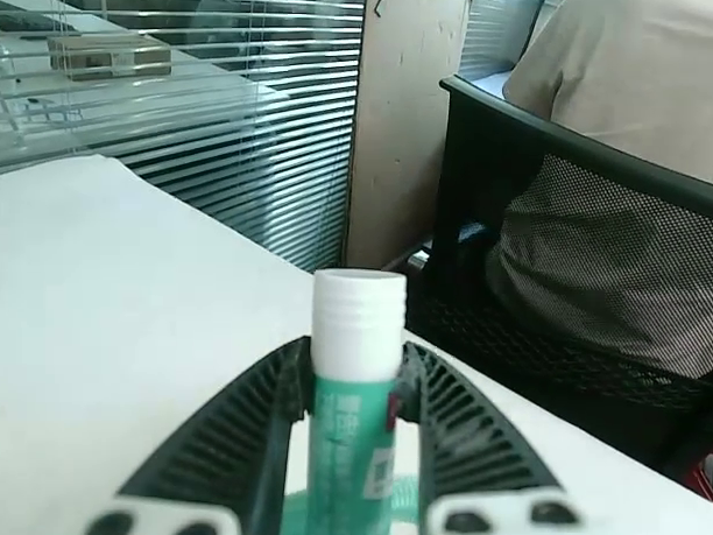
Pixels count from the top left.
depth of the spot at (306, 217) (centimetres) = 112
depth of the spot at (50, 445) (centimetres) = 36
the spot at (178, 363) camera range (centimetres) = 44
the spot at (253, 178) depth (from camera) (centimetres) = 96
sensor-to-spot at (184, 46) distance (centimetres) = 76
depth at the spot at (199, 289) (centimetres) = 52
